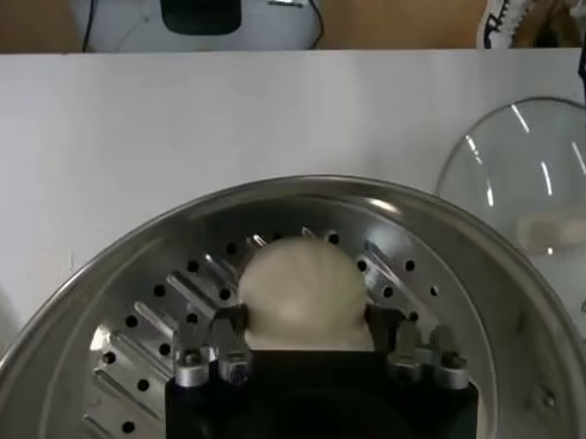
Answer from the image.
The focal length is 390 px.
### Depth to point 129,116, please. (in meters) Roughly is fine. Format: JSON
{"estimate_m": 0.36}

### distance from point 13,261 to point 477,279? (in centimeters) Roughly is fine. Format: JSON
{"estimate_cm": 36}

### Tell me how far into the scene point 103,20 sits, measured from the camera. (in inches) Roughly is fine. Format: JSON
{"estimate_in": 35}

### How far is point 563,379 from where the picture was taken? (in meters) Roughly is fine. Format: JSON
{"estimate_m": 0.21}

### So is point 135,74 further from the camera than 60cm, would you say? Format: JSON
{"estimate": false}

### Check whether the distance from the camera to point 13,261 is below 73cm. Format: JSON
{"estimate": true}

